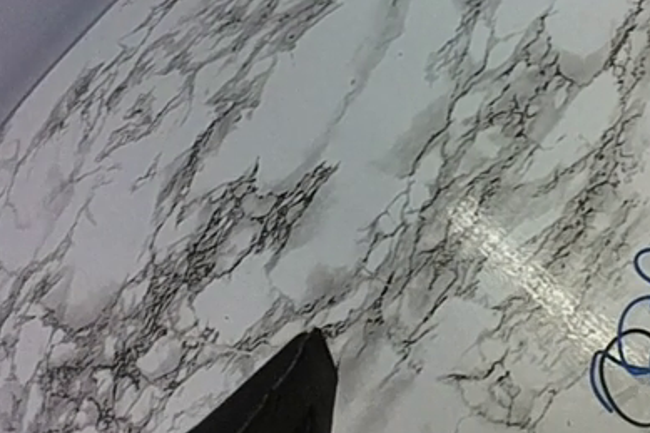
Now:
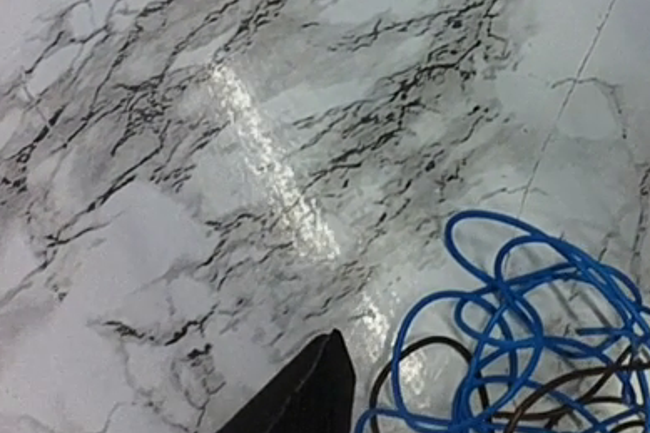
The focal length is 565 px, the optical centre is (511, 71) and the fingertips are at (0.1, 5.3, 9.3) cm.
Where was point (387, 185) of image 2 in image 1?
[586, 259]
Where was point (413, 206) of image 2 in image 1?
[603, 267]
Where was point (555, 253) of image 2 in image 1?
out of view
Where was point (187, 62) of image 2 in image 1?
[457, 228]
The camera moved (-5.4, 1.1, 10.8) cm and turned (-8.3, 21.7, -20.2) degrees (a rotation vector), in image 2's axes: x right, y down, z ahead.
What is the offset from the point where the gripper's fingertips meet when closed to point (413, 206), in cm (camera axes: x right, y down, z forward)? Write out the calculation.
Same point in image 1: (603, 267)
Lens distortion: small
Without the rotation = (603, 267) rotated by (8.3, -21.7, 20.2) degrees = (332, 166)
Disparity in x = 332 − 413 = -81 px
Pixels from centre = 332 − 511 = -179 px
Depth = (focal length × move right − pixels from centre × move ahead) ÷ disparity = (565 × (-5.4) − (-179) × 10.8) ÷ (-81) = (-3051 − (-1933.2)) ÷ (-81) = -1117.8 ÷ (-81) = 13.8 cm
Right of the camera = (x − centre x) × depth ÷ focal length = (413 − 511) × 13.8 ÷ 565 = -2.4 cm
Down from the camera = (y − centre y) × depth ÷ focal length = (206 − 71) × 13.8 ÷ 565 = 3.3 cm
Offset = (right, down, depth) − fingertips = (-2.4, 3.3, 13.8) − (0.1, 5.3, 9.3) = (-2.5, -2.0, 4.5) cm
If I closed now, would that point be between the fingertips? no
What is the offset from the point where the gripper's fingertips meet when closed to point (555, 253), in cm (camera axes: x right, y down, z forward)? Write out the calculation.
Same point in image 1: out of view, so can't triangulate
Depth by eye ≈ 15.4 cm
Right of the camera = (x − centre x) × depth ÷ focal length = (555 − 511) × 15.4 ÷ 565 = 1.2 cm
Down from the camera = (y − centre y) × depth ÷ focal length = (253 − 71) × 15.4 ÷ 565 = 5.0 cm
Offset = (right, down, depth) − fingertips = (1.2, 5.0, 15.4) − (0.1, 5.3, 9.3) = (1.1, -0.3, 6.1) cm
If I closed now, would that point be between the fingertips? no
